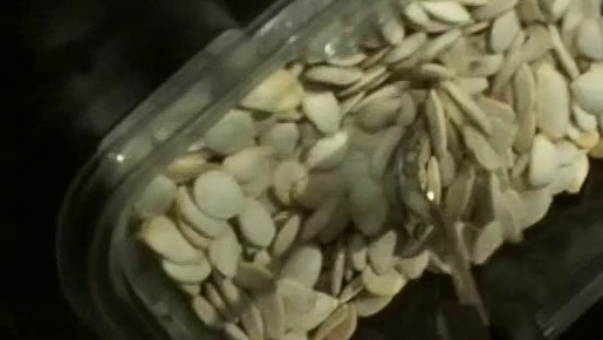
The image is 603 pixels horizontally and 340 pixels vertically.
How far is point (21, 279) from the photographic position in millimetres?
247

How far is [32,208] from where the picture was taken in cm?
24.2

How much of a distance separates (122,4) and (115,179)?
0.05 metres

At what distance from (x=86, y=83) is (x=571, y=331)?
23.4 cm

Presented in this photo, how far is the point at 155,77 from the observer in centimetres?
24.7

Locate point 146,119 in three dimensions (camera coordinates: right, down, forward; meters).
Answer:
(-0.044, -0.014, 0.247)

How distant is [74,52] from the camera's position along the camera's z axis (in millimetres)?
235

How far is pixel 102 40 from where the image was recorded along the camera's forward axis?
23.7 centimetres

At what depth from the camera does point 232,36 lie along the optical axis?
0.829 feet

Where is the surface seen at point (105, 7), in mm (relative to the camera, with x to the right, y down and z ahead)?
(-52, -42, 235)

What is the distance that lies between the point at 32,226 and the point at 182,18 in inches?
2.83

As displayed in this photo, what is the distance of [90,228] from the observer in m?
0.24

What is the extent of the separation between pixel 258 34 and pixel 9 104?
70 mm

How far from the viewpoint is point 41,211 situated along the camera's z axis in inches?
9.59

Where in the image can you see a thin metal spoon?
[460, 271]
